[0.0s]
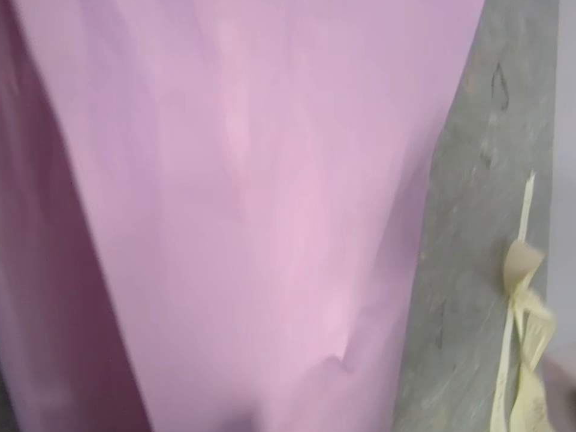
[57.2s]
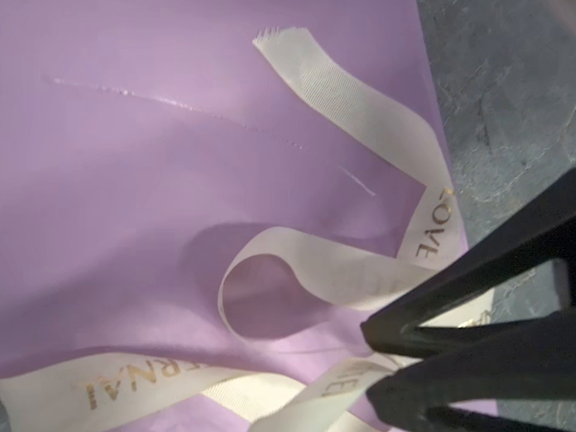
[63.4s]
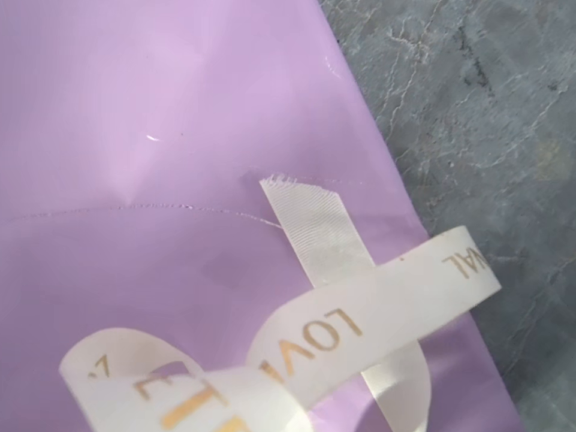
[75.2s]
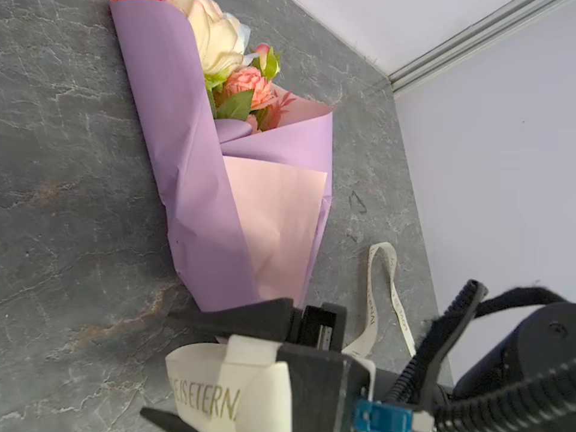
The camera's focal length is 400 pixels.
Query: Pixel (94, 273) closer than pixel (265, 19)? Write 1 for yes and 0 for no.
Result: 1
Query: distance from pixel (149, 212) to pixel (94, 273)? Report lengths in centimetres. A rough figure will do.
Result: approx 7 centimeters
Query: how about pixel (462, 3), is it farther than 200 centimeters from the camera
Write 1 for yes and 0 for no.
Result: 0
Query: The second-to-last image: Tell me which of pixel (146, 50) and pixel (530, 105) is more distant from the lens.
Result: Looks like pixel (530, 105).
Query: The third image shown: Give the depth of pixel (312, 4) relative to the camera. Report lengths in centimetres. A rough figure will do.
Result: Maybe 17 centimeters.
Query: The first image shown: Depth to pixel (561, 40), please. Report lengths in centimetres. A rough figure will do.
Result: The camera is 60 centimeters from pixel (561, 40).
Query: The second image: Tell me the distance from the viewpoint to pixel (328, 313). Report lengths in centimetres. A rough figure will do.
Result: The depth is 18 centimeters.
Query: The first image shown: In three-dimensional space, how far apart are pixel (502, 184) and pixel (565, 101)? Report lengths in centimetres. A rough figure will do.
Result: approx 31 centimeters
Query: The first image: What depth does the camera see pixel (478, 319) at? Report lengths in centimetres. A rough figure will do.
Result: 33 centimeters.
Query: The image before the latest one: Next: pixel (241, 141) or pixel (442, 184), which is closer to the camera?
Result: That would be pixel (241, 141).
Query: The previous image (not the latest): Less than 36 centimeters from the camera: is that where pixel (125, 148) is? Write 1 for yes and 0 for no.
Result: 1
